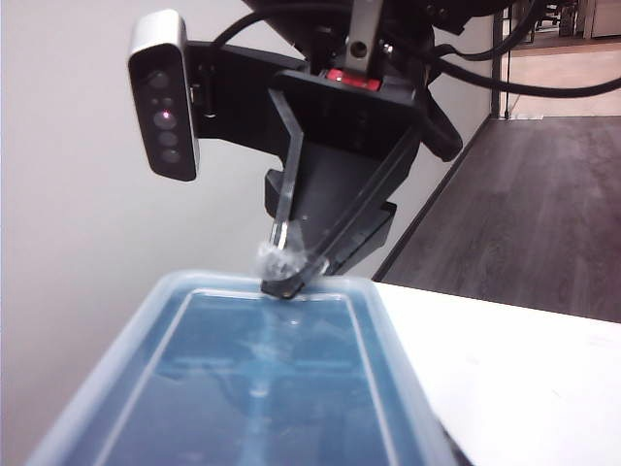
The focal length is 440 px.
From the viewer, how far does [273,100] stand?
165 mm

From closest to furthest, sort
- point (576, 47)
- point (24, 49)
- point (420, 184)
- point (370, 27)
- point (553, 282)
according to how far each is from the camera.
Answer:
point (370, 27), point (24, 49), point (553, 282), point (420, 184), point (576, 47)

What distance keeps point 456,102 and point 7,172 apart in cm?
246.5

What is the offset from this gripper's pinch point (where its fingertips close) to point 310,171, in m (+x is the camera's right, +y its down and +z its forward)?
(0.007, -0.060, 0.060)

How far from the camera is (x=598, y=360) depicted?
1.528 feet

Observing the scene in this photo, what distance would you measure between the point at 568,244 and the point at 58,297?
69.42 inches

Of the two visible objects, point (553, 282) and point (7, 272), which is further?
point (553, 282)

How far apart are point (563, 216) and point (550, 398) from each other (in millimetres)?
1736

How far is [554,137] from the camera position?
9.027ft

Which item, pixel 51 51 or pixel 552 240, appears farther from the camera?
pixel 552 240

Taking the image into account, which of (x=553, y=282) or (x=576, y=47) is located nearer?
(x=553, y=282)

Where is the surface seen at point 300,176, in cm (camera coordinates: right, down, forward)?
(-0.6, -2.0, 15.3)

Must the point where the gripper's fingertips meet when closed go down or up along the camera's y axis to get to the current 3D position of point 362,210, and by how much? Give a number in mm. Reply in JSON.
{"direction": "up", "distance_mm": 46}

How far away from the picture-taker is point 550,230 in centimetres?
186.1

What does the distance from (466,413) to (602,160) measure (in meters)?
2.42

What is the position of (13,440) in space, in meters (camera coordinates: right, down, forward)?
(-0.420, 0.283, 0.601)

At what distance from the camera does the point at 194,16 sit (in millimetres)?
765

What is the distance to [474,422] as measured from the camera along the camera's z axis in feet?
1.41

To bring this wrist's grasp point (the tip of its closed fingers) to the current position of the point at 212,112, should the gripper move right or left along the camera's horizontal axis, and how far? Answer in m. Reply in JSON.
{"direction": "left", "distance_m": 0.039}

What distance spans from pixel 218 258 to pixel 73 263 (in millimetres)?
297

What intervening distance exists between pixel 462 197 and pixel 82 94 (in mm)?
1969

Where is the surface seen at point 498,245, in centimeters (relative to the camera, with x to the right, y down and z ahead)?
(74.5, 4.5, 183.5)

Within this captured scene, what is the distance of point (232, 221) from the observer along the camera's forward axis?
918 millimetres

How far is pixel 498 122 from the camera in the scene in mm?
3192

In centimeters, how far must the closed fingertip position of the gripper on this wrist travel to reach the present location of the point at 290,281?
5.1

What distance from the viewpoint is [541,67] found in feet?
11.03

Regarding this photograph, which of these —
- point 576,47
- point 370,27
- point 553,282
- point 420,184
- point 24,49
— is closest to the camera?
point 370,27
